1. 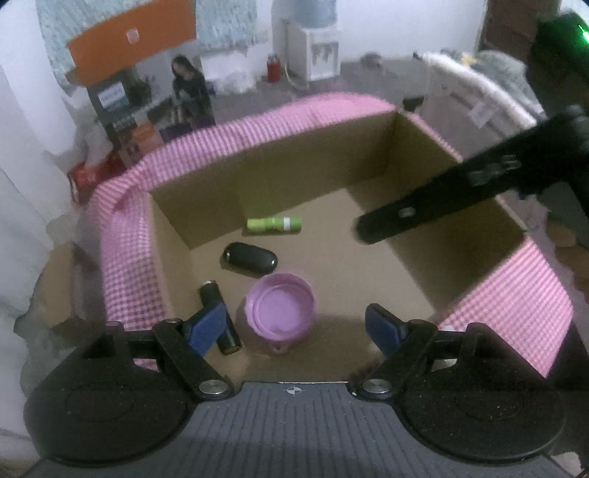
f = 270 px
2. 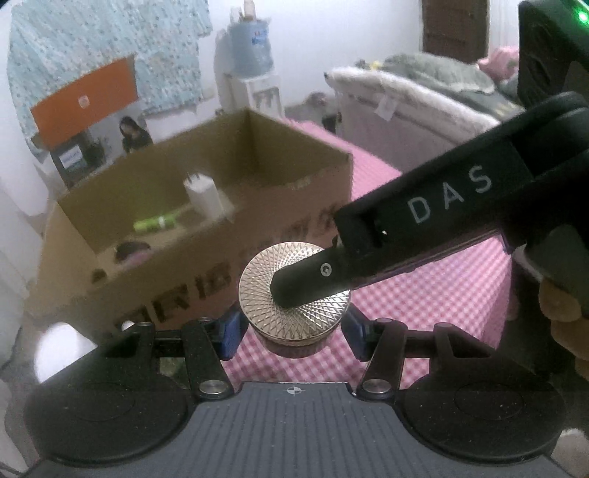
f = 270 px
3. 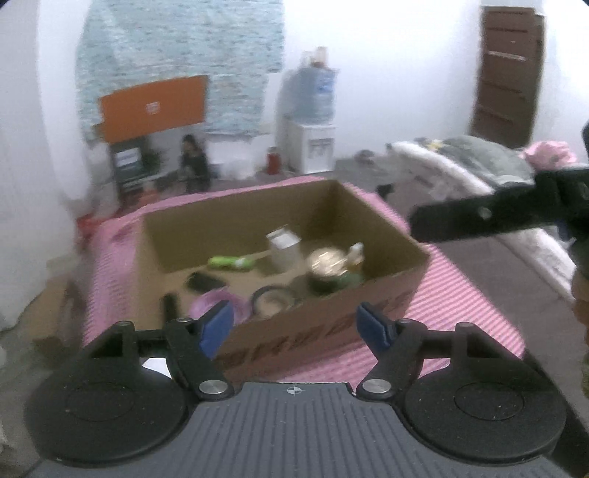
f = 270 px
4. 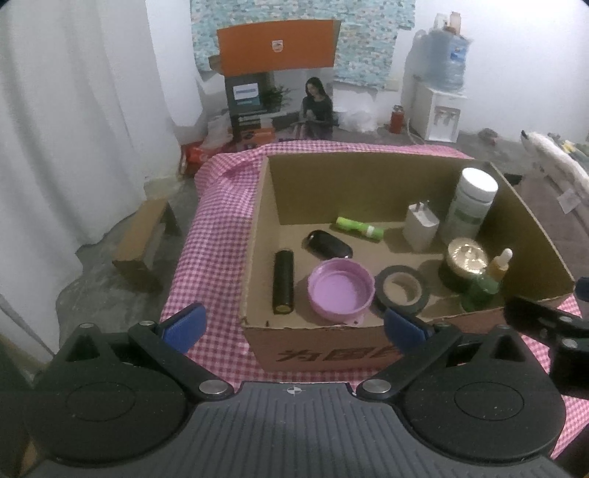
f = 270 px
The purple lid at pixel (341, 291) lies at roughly 30.3 cm from the camera.
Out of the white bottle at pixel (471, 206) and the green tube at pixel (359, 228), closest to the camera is the white bottle.
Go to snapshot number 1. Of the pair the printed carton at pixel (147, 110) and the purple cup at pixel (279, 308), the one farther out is the printed carton.
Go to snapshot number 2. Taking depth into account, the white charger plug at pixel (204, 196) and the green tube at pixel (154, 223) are 8.5 cm apart.
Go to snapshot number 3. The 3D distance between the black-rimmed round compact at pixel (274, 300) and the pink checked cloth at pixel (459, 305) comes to 27.9 cm.
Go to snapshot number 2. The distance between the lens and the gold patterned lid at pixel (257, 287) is 13.0 cm.
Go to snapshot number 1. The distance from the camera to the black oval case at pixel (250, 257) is 30.1 cm.
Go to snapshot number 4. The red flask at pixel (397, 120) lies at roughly 153.1 cm from the camera.
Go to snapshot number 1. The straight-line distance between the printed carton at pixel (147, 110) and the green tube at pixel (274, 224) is 87.6 cm.
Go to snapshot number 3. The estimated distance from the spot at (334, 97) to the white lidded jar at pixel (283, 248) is 159.5 cm.
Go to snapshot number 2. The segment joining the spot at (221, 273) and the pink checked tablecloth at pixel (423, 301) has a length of 19.0 cm.
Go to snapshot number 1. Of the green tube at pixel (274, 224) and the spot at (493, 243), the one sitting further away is the green tube at pixel (274, 224).
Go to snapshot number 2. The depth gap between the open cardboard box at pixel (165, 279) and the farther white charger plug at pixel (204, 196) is 15.0 cm.
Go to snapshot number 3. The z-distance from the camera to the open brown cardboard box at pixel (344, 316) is 26.2 cm.
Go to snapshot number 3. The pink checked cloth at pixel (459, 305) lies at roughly 36.3 cm from the camera.
